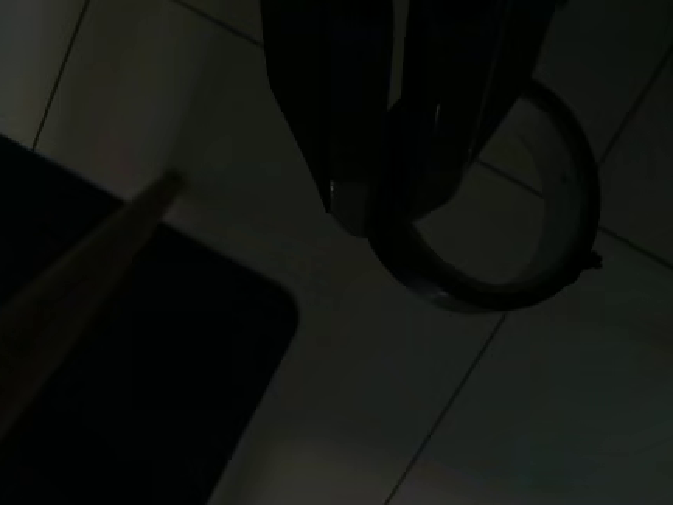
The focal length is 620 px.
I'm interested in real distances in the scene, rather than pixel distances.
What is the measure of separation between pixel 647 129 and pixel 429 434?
0.439 metres

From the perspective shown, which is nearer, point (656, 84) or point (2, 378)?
point (2, 378)

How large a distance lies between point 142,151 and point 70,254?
1.144 ft

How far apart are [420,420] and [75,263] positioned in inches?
19.46

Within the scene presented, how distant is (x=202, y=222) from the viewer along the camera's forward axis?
0.779 metres

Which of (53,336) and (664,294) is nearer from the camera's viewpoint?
(53,336)

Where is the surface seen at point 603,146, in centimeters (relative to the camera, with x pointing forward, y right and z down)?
(68.4, 29.3, -11.5)

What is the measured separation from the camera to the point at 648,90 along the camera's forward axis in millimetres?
664

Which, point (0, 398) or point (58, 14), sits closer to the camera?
point (0, 398)

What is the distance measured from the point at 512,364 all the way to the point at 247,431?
14.22 inches

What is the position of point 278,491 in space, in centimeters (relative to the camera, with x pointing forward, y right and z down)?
(83.4, -8.0, 33.3)

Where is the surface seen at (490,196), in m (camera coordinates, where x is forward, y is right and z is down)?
(0.713, 0.176, -0.063)

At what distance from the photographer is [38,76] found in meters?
0.787

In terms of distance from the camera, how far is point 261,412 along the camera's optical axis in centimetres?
81.6

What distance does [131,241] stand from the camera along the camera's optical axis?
1.719ft

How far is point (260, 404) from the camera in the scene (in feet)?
2.672

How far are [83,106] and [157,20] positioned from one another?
14.5cm

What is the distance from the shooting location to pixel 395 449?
2.601 ft

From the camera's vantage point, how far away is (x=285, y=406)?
809 millimetres

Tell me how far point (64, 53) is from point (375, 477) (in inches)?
26.53

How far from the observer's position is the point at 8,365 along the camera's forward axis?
0.336 metres
